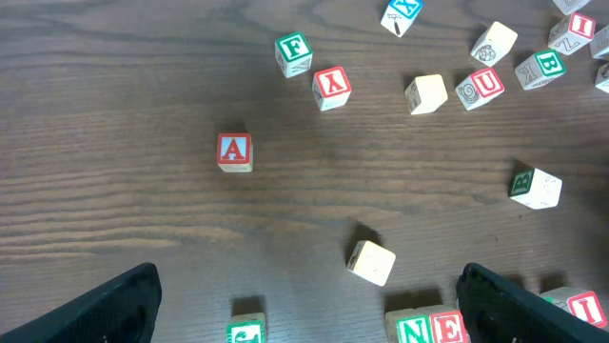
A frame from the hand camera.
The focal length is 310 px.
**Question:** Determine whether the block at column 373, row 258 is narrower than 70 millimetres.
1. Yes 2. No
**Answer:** 1.

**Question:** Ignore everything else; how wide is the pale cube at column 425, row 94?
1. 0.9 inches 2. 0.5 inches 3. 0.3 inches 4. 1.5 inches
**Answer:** 4.

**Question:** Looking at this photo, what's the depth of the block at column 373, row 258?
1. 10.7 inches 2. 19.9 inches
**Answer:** 1.

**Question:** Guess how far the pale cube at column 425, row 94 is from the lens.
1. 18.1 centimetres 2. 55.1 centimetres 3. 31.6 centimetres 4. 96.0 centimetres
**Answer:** 3.

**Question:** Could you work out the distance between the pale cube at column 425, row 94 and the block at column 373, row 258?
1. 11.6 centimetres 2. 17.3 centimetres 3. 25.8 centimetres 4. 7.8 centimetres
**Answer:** 2.

